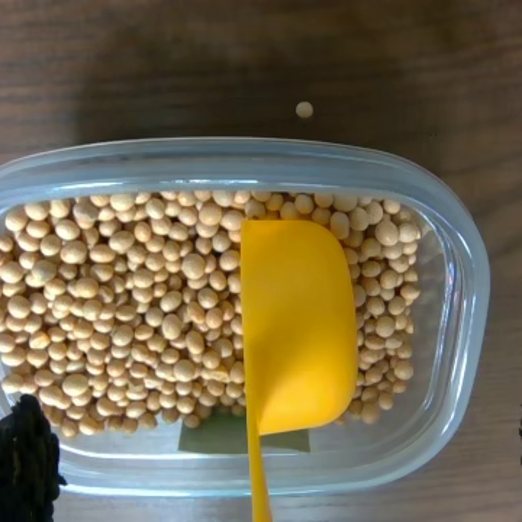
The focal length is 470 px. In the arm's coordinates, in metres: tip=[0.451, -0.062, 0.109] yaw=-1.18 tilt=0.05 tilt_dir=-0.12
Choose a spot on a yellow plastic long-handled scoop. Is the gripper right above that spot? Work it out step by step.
Yellow plastic long-handled scoop: at (296, 287)
Going straight down, the gripper lands at: (268, 332)
Offset right in the image ≈ 0.009 m
Offset up in the image ≈ 0.010 m
Image right, in the arm's axes = (cos(yaw), sin(yaw)) = (cos(-1.18), sin(-1.18)) = (0.381, -0.925)
Image up, in the arm's axes = (-sin(yaw), cos(yaw)) = (0.925, 0.381)
Move = offset right × image right + offset up × image up = 0.009 × (0.381, -0.925) + 0.010 × (0.925, 0.381) = (0.013, -0.005) m
Goal = tip + move = (0.451, -0.062) + (0.013, -0.005) = (0.464, -0.067) m
Distance to move = √(0.013² + (-0.005)²) = 0.014 m
Lined up (within 0.02 m)? 0.014 < 0.02, so yes
